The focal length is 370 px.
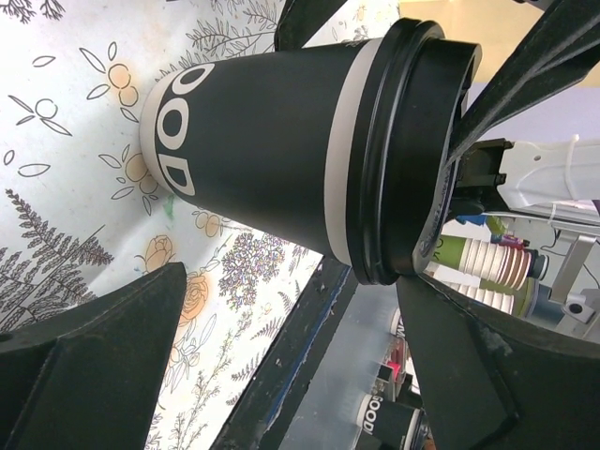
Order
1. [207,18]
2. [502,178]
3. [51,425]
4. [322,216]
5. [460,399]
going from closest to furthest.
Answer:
1. [51,425]
2. [460,399]
3. [322,216]
4. [207,18]
5. [502,178]

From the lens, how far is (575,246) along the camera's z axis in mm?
759

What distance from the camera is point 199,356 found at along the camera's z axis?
22.5cm

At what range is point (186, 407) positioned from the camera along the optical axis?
8.83 inches

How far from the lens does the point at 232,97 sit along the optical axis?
0.126m

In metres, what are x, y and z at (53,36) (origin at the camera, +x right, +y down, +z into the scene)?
(-0.079, -0.063, 0.120)

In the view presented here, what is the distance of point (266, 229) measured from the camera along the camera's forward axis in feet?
0.450

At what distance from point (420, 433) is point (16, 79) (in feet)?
2.483

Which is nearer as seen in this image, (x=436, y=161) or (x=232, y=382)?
(x=436, y=161)

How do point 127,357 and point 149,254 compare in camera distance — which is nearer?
point 127,357

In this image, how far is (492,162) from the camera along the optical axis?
0.426m

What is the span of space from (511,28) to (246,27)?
0.317 metres

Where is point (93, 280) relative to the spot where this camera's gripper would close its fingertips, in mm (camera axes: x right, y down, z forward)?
(-81, 4, 2)

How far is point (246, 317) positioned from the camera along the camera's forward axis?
0.863 ft

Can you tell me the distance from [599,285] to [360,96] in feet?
3.108

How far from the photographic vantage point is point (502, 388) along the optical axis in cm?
7.3

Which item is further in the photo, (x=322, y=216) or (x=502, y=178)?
(x=502, y=178)

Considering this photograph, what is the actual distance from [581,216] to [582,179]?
43.2cm

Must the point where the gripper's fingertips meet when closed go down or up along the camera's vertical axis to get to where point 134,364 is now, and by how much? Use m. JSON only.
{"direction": "down", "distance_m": 0.020}

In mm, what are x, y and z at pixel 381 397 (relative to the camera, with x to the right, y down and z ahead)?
(175, 334, 721)

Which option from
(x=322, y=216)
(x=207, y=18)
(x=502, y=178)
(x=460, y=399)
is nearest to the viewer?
(x=460, y=399)

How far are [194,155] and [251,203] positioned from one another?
0.097ft

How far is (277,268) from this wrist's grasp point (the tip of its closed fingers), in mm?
139

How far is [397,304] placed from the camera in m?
0.795

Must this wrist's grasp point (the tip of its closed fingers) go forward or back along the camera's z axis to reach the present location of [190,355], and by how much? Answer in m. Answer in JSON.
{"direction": "forward", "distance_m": 0.068}

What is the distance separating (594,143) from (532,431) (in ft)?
1.351

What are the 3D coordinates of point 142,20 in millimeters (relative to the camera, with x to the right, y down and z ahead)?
(-60, -83, 145)
